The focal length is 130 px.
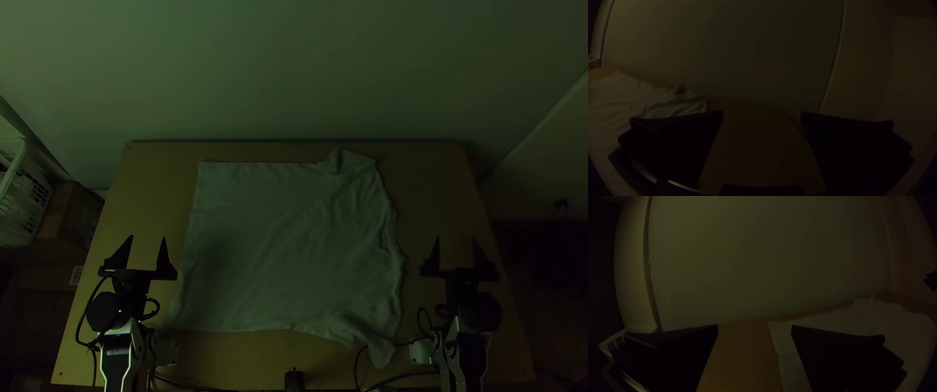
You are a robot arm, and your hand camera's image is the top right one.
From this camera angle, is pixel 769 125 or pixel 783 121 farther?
pixel 783 121

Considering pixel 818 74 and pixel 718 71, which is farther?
pixel 818 74

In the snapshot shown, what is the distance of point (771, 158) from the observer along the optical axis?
24.5 cm

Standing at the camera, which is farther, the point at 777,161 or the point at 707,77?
the point at 707,77

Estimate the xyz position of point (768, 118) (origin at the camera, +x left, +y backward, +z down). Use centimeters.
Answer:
(-2.3, -44.7, 13.0)

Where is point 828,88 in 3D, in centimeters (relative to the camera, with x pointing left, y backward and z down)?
(-39.8, -67.7, 3.6)

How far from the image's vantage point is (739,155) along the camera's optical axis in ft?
0.767

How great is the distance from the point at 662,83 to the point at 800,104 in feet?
2.374

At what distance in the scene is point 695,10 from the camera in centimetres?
43.6

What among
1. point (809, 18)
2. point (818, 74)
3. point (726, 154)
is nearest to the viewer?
point (726, 154)

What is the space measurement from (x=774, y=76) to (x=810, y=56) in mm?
226

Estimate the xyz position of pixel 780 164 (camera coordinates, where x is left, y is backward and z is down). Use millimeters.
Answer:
(-42, -232, 180)

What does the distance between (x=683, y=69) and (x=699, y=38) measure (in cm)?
16.2

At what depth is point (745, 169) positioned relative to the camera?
0.646 feet

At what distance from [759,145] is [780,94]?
384 millimetres

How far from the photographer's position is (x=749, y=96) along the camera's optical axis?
0.610 meters

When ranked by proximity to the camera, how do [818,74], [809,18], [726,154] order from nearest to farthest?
[726,154]
[809,18]
[818,74]

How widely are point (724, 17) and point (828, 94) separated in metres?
0.709

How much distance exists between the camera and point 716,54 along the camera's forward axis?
522 millimetres

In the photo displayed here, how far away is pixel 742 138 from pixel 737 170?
108 mm

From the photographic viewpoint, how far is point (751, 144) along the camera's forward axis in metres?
0.281

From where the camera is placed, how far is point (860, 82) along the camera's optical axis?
651 millimetres

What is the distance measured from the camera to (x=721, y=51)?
1.722 feet
